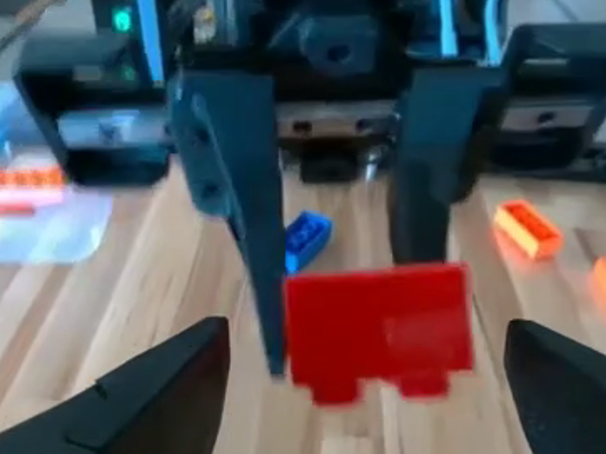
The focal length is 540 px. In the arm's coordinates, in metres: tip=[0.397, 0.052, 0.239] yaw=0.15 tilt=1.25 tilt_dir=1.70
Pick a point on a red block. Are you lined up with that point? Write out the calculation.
Red block: at (376, 322)
Going straight down, the gripper lands at: (379, 346)
Gap right in the image ≈ -0.003 m
Gap up in the image ≈ -0.007 m, after correcting for the viewing angle (in raw pixels, the point is above the landing spot)
Image right, in the arm's axes = (cos(yaw), sin(yaw)) = (cos(0.15), sin(0.15)) = (0.989, 0.149)
Image up, in the arm's axes = (-sin(yaw), cos(yaw)) = (-0.149, 0.989)
Move = gap right · image right + gap up · image up = -0.003 · (0.989, 0.149) + (-0.007) · (-0.149, 0.989) = (-0.002, -0.007) m
New position = tip + move = (0.397, 0.052) + (-0.002, -0.007) = (0.395, 0.045) m
Distance to move = √((-0.002)² + (-0.007)²) = 0.007 m
Lined up (within 0.02 m)? 0.007 < 0.02, so yes
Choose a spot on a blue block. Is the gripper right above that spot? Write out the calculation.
Blue block: at (309, 231)
Going straight down, the gripper lands at: (379, 346)
Gap right in the image ≈ -0.017 m
Gap up in the image ≈ 0.335 m
Image right, in the arm's axes = (cos(yaw), sin(yaw)) = (cos(0.15), sin(0.15)) = (0.989, 0.149)
Image up, in the arm's axes = (-sin(yaw), cos(yaw)) = (-0.149, 0.989)
Move = gap right · image right + gap up · image up = -0.017 · (0.989, 0.149) + 0.335 · (-0.149, 0.989) = (-0.067, 0.329) m
New position = tip + move = (0.397, 0.052) + (-0.067, 0.329) = (0.330, 0.381) m
Distance to move = √((-0.067)² + 0.329²) = 0.336 m
Lined up (within 0.02 m)? 0.336 ≥ 0.02, so no
